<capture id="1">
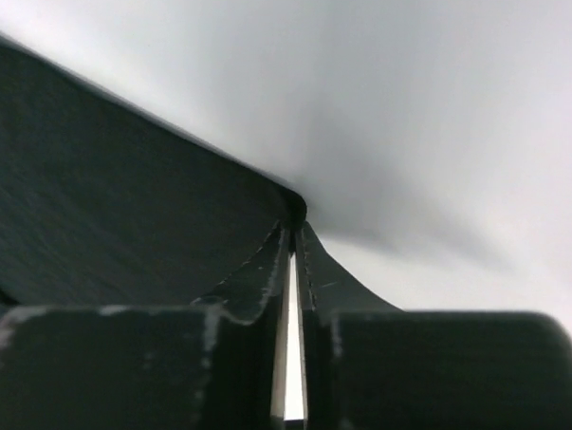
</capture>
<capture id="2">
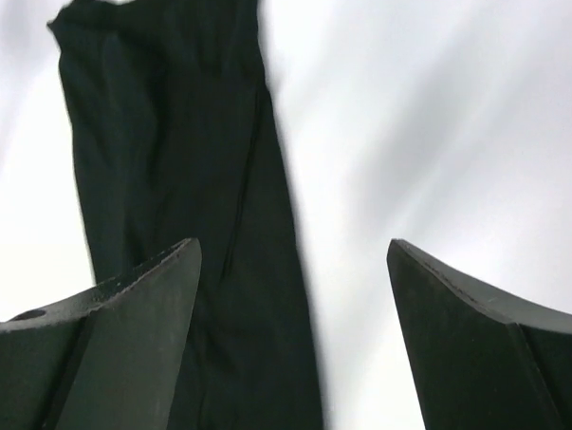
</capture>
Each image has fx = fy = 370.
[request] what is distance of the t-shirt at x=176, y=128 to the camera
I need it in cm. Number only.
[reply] 35.9
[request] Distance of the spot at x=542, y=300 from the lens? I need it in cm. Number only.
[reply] 27.6
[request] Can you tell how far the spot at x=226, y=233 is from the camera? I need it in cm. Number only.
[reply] 34.9
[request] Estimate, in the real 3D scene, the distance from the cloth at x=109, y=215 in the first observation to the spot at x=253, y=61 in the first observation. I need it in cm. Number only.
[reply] 14.8
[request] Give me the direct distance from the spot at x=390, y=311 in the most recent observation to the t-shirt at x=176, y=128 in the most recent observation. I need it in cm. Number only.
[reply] 26.5
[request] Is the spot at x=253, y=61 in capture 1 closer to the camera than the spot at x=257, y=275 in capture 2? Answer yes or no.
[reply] yes
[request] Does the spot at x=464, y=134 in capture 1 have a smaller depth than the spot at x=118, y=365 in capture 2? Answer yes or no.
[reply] no
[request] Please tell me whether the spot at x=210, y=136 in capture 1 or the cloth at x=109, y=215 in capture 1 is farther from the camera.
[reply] cloth at x=109, y=215 in capture 1
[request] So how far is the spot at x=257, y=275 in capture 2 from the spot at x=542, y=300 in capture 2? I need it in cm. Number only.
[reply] 23.7
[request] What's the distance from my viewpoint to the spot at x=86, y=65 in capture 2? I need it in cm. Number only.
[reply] 38.8
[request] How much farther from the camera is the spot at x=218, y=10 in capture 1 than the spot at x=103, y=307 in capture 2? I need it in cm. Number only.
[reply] 5.3
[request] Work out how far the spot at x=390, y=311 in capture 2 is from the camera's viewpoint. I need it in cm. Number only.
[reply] 31.0
